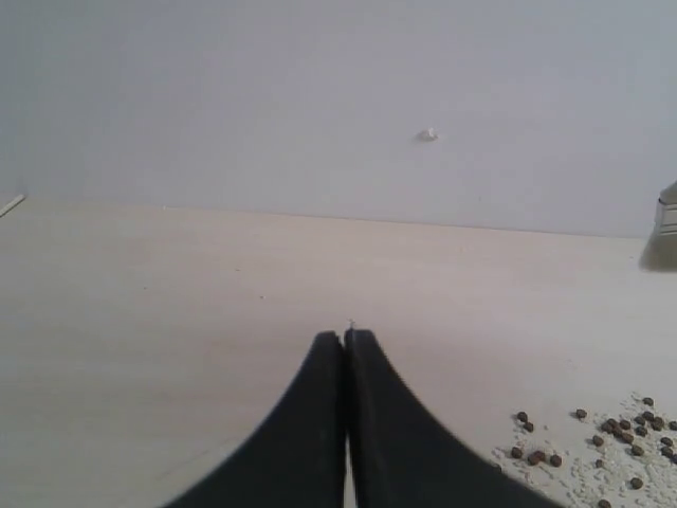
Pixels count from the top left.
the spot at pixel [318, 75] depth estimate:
60.9 cm
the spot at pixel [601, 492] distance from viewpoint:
35.0 cm
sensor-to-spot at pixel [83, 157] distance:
66.1 cm
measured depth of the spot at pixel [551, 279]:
60.1 cm
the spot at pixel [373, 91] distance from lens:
61.9 cm
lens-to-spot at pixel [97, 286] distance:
52.1 cm
